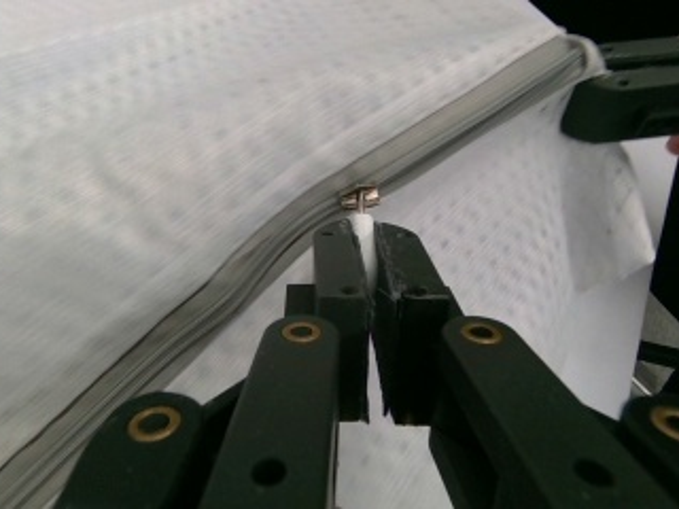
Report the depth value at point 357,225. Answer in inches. About 4.0 inches from the camera.
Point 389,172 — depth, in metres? I'd say 0.125 metres.
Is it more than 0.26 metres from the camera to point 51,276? no
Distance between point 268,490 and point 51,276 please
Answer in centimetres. Roughly 9.0 centimetres.
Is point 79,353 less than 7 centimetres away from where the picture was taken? no
